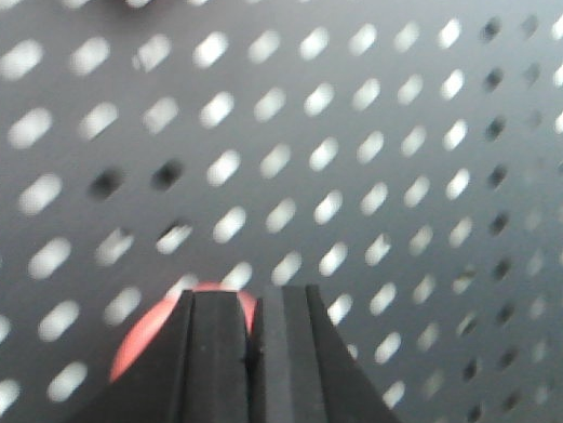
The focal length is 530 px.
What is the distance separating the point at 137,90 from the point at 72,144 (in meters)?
0.02

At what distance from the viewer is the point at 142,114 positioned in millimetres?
139

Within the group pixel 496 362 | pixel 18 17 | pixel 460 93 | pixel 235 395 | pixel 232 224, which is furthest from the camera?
pixel 496 362

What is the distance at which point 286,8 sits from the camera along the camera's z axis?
150mm

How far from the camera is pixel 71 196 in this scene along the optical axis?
0.444 ft

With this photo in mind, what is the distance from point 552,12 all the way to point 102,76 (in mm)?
151

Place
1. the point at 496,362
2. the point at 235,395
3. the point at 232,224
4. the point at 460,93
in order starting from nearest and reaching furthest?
the point at 235,395
the point at 232,224
the point at 460,93
the point at 496,362

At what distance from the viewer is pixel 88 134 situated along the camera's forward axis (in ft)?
0.44

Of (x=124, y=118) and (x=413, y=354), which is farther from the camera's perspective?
(x=413, y=354)

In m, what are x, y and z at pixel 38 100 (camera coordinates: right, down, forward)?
(-0.061, -0.028, 0.129)

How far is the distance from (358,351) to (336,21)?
10.4 cm

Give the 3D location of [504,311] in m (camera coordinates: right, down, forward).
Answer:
(0.078, 0.035, 0.197)

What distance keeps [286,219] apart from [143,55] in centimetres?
6.2

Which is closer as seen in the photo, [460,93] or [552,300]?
[460,93]

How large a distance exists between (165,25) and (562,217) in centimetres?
15.4

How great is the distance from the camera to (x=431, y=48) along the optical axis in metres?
0.17

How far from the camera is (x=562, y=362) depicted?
0.695ft

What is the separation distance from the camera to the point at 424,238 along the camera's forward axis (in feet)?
0.59

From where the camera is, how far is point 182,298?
107 mm

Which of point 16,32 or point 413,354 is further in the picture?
point 413,354

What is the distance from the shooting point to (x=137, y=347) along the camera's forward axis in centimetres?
13.6

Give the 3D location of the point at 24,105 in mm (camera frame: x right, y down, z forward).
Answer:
(-64, -26, 128)
